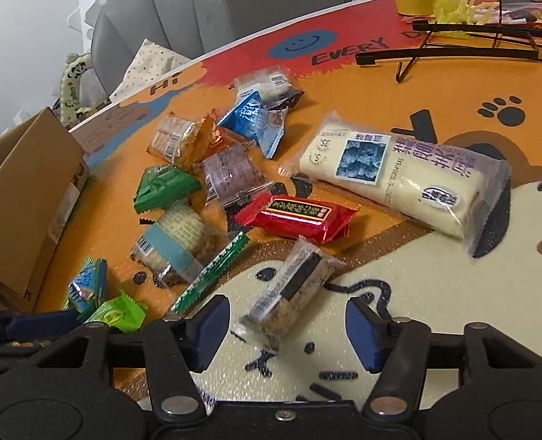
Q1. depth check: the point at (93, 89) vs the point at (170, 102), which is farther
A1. The point at (93, 89).

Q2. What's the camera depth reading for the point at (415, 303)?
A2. ~16.4 centimeters.

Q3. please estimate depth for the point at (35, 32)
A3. ~147.2 centimeters.

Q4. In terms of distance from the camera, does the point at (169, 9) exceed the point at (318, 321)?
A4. Yes.

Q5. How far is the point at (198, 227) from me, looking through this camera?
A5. ~22.5 centimeters.

